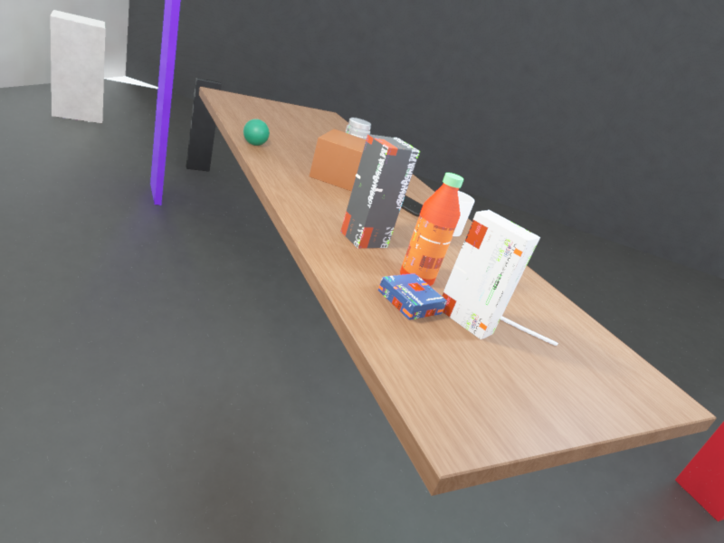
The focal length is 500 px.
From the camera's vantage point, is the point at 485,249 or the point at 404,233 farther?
the point at 404,233

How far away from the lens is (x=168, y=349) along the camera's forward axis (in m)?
1.767

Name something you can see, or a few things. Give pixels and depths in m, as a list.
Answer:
- box (412,296): 0.761 m
- bottle (433,231): 0.813 m

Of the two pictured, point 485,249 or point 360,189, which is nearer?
point 485,249

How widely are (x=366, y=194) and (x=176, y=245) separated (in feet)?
5.778

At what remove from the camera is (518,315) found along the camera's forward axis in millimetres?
864

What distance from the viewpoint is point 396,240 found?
1.007m

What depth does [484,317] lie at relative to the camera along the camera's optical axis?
2.449 feet

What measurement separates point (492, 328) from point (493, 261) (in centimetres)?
11.3

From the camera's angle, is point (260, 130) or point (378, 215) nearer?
point (378, 215)

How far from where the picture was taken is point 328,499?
141.9 centimetres

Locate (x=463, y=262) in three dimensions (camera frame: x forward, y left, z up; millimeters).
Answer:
(757, -155, 13)

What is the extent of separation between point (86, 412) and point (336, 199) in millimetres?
996

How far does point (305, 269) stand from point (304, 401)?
101.1 centimetres

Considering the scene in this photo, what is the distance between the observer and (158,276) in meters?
2.139

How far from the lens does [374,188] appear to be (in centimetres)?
86.9

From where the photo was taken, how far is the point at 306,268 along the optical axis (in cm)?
82.9

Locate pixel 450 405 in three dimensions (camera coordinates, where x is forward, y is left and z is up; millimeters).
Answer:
(604, -107, -163)
